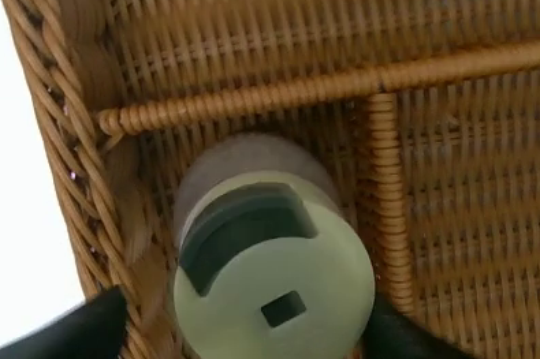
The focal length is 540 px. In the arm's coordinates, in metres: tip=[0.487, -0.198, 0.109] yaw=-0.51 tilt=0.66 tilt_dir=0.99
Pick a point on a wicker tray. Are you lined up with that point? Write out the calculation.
Wicker tray: pixel (484, 63)
Spot straight below the gripper: (239, 292)
Gap right in the image ≈ 0.075 m
Gap up in the image ≈ 0.064 m
Image right, in the arm's axes = (cos(yaw), sin(yaw)) = (cos(-0.51), sin(-0.51)) = (0.873, -0.488)
Image up, in the arm's axes = (-sin(yaw), cos(yaw)) = (0.488, 0.873)
Move = gap right × image right + gap up × image up = 0.075 × (0.873, -0.488) + 0.064 × (0.488, 0.873) = (0.097, 0.019) m
New position = tip + move = (0.487, -0.198) + (0.097, 0.019) = (0.584, -0.179) m
Distance to move = √(0.097² + 0.019²) = 0.099 m
Lined up (within 0.02 m)? 0.099 ≥ 0.02, so no
